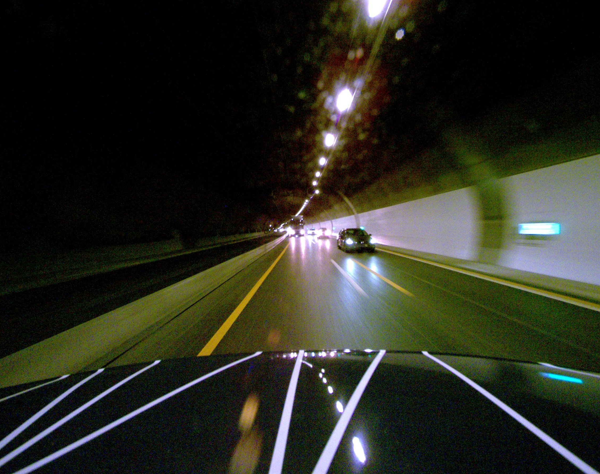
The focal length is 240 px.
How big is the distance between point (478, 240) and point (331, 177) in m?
16.9

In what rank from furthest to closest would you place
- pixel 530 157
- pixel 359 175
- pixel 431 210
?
1. pixel 359 175
2. pixel 431 210
3. pixel 530 157

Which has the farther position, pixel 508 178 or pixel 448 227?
pixel 448 227

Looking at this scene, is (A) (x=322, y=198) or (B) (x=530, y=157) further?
(A) (x=322, y=198)

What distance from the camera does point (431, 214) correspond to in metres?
12.7

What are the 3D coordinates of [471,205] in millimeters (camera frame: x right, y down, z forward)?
(6974, -1267, 9627)

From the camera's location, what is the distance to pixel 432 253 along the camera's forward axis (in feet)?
40.7

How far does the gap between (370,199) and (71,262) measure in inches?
782

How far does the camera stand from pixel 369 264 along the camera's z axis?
1025 centimetres

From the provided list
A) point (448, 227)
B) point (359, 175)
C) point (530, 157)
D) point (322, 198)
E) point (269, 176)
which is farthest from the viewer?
point (322, 198)

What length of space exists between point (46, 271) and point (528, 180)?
54.6 ft

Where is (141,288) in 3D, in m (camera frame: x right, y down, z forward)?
(-4.78, 1.56, 7.34)

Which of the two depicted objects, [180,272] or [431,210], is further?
[431,210]

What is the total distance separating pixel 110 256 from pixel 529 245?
1729cm

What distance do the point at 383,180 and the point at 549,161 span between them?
10217 millimetres

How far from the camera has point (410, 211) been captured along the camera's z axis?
49.0 feet

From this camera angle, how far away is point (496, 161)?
7719mm

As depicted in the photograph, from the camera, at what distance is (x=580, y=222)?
5896 mm

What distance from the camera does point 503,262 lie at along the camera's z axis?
812 cm

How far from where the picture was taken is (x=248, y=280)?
789 cm

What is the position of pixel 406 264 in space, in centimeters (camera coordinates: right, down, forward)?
(451, 113, 1011)

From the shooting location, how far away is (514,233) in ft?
25.6

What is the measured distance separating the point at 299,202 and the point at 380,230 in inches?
1621
